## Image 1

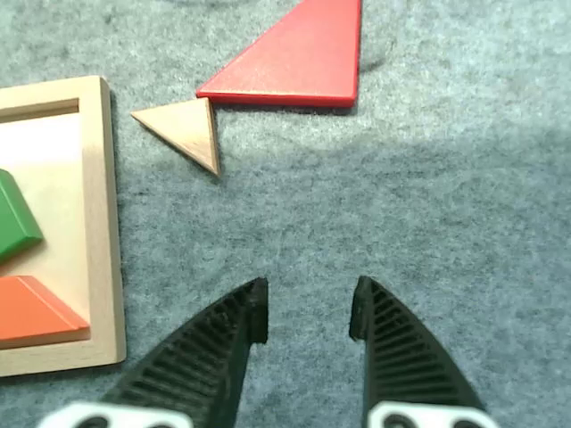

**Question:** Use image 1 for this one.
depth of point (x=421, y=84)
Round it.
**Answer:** Roughly 0.18 m

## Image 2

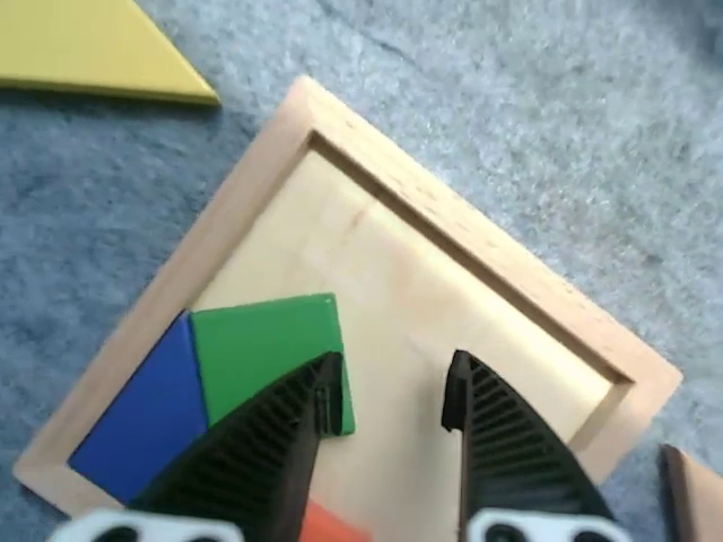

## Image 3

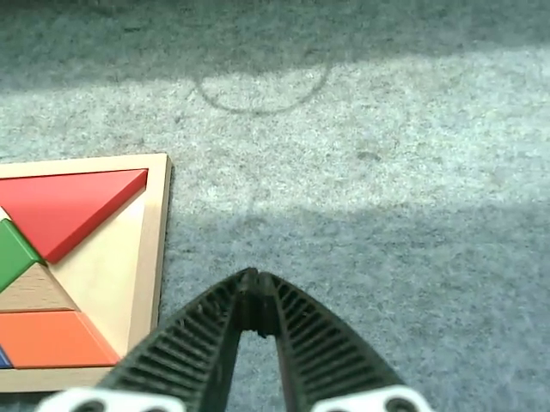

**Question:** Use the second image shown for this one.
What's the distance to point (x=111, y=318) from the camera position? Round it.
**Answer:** Roughly 0.13 m

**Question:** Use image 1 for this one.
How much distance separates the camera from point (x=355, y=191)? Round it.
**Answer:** Roughly 0.17 m

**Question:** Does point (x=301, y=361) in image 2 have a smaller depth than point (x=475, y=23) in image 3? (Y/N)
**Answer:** Y

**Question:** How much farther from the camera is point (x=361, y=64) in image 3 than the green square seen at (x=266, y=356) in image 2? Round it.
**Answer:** 0.13 m

